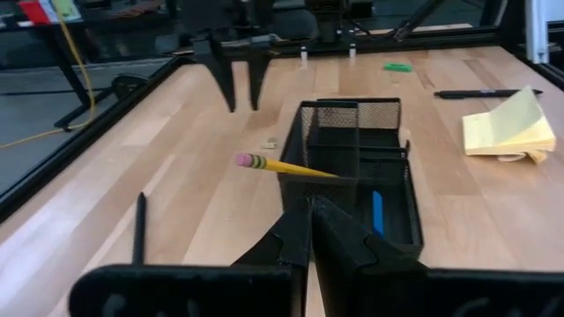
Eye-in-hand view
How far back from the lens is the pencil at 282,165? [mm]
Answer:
181 millimetres.
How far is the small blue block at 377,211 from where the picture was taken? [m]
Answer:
0.255 metres.
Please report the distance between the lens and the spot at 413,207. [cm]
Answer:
23.7 centimetres.
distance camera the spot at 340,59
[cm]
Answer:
63.5 centimetres.
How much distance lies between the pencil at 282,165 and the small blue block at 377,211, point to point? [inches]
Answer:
4.7 inches.
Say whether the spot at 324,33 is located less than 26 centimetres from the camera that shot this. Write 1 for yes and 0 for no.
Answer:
0
